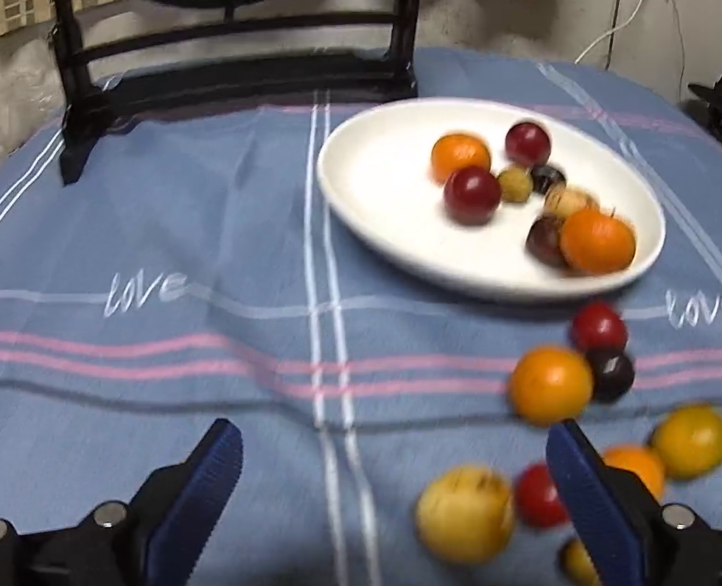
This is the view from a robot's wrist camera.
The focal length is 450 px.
line length pixel (558, 223) to the yellow fruit at (464, 511) = 0.189 m.
line length pixel (639, 266) to pixel (353, 280) = 0.170 m.
Euclidean pixel (605, 135)–pixel (247, 535) = 0.469 m.
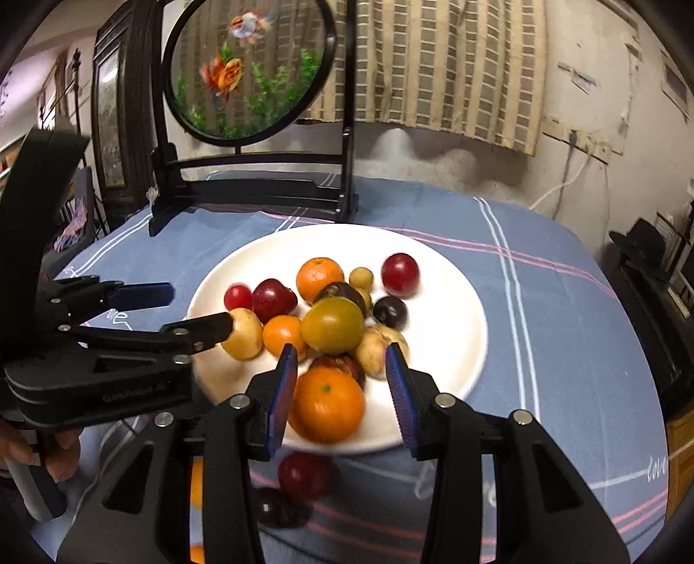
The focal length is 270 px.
line length the red plum at (304, 475) to the dark fruit at (273, 506) = 0.026 m.
line length the orange at (328, 404) to pixel (444, 277) = 0.181 m.
Euclidean pixel (532, 260)–pixel (407, 390) = 0.320 m.
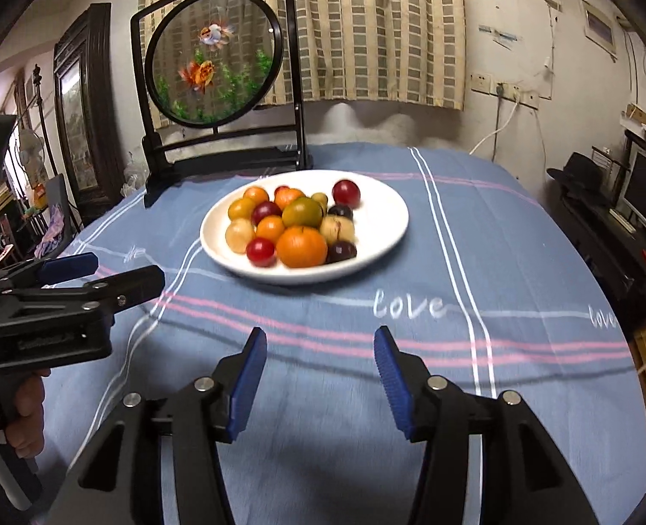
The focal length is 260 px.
line length the green-yellow fruit at (301, 211) to the round goldfish screen at (213, 61) = 0.373 m.
line length pixel (126, 281) to pixel (132, 182) = 1.459 m.
Euclidean pixel (99, 286)–pixel (229, 477) = 0.139 m.
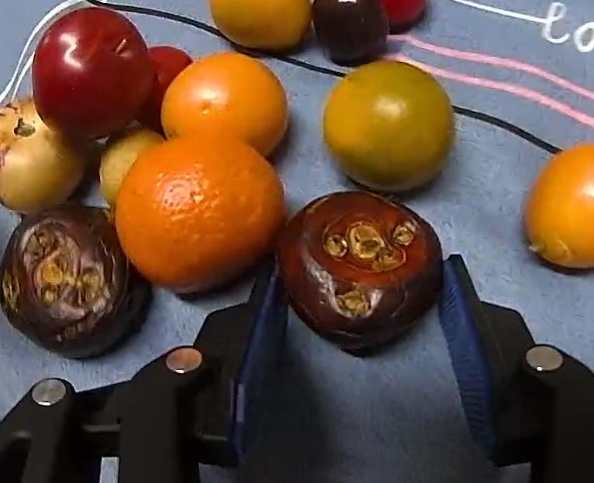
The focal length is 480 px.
line length the small orange fruit at (590, 205) to the red apple at (90, 74) = 0.140 m.
line length the dark mangosteen at (362, 267) to pixel (466, 306) = 0.025 m.
Euclidean pixel (448, 386)–pixel (135, 182) = 0.093 m.
